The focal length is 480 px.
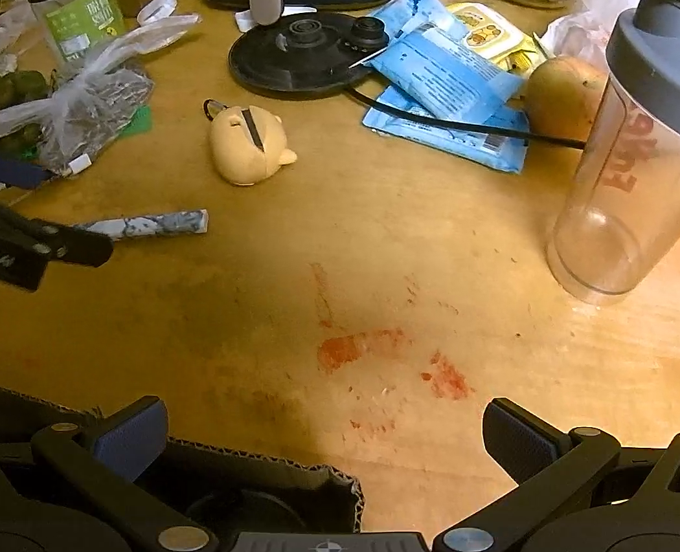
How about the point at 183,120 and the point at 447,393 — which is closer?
the point at 447,393

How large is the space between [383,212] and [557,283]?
0.123 m

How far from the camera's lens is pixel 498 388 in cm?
25.2

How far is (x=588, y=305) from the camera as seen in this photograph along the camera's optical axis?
0.274 metres

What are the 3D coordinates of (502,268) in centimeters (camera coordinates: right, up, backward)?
(10.2, 0.5, -29.3)

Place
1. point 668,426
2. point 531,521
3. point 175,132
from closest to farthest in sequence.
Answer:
1. point 531,521
2. point 668,426
3. point 175,132

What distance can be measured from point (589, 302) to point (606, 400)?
6.3 centimetres

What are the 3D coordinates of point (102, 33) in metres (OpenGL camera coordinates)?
(-0.257, 0.264, -0.433)

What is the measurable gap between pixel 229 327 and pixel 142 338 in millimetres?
56

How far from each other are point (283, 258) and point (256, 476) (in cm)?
15.2

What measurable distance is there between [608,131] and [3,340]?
39.2 cm

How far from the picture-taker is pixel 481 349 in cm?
26.4

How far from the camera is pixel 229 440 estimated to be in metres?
0.242

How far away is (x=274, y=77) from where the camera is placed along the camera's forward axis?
0.391 m

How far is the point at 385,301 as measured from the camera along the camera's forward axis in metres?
0.285

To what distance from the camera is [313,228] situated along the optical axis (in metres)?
0.316

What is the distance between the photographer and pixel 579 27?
1.225 ft

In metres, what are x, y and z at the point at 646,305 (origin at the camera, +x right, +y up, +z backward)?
(0.202, -0.019, -0.272)

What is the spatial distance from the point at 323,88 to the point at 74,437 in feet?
1.166

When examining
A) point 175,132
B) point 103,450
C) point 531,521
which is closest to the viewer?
point 531,521

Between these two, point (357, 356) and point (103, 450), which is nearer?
point (103, 450)

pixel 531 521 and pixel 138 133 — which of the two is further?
pixel 138 133

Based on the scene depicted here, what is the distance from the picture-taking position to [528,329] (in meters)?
0.269
